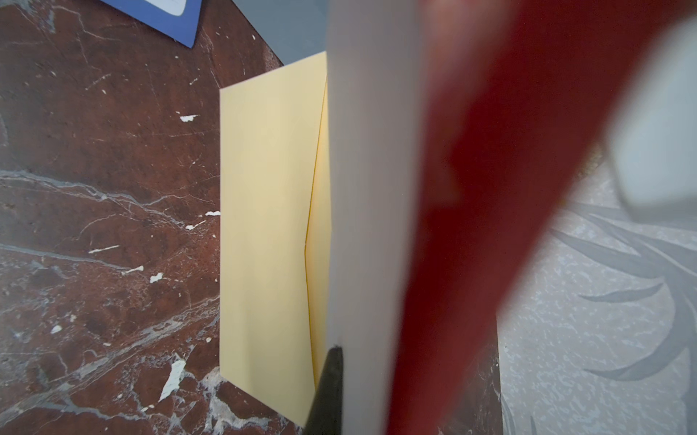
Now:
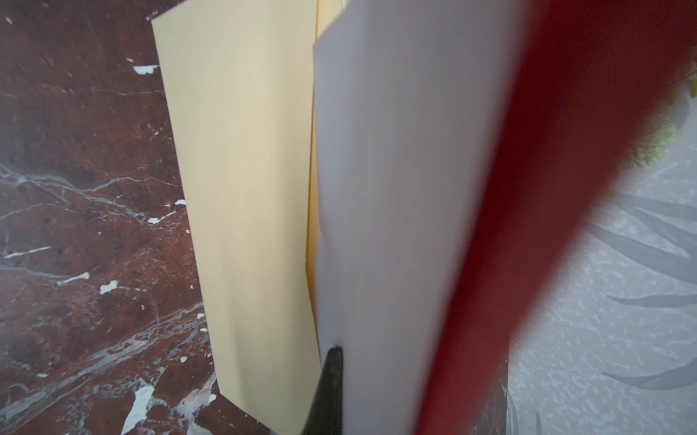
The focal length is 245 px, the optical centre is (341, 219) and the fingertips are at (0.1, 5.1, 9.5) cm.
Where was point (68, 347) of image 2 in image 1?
[126, 323]
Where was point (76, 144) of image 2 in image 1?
[140, 172]
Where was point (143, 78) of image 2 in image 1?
[186, 124]
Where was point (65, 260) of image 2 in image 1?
[128, 256]
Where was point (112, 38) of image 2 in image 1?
[167, 98]
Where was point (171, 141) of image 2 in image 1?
[205, 168]
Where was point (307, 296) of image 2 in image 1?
[306, 291]
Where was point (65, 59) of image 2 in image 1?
[136, 114]
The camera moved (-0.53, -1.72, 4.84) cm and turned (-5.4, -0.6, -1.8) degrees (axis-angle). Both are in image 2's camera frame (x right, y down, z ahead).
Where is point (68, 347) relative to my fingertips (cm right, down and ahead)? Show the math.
In image 1: (126, 323)
Lens distortion: small
Without the rotation = (126, 323) rotated by (5.4, 0.6, 1.8) degrees = (135, 290)
Shift in x = 135 - 68 = 67 px
Pixels from centre = 135 - 341 = -206 px
Depth = (focal length * move right - pixels from centre * move ahead) / shift = (245 * (-0.53) - (-206) * 4.84) / 67 = (-129.85 - (-997.04)) / 67 = 867.19 / 67 = 12.9 cm
Right of the camera ~ -14.5 cm
Down from the camera ~ 6.3 cm
From the fingertips = (right, down, depth) - fingertips = (-14.5, 6.3, 12.9) - (0.1, 5.1, 9.5) = (-14.6, 1.2, 3.4) cm
Between the fingers? no
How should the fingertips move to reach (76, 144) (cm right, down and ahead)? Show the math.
In image 1: (140, 172)
Lens distortion: small
Without the rotation = (140, 172) rotated by (5.4, 0.6, 1.8) degrees = (141, 142)
Shift in x = 141 - 76 = 65 px
Pixels from centre = 141 - 341 = -200 px
Depth = (focal length * move right - pixels from centre * move ahead) / shift = (245 * (-0.53) - (-200) * 4.84) / 65 = (-129.85 - (-968)) / 65 = 838.15 / 65 = 12.9 cm
Right of the camera ~ -14.0 cm
Down from the camera ~ -3.7 cm
From the fingertips = (right, down, depth) - fingertips = (-14.0, -3.7, 12.9) - (0.1, 5.1, 9.5) = (-14.1, -8.8, 3.4) cm
Between the fingers? no
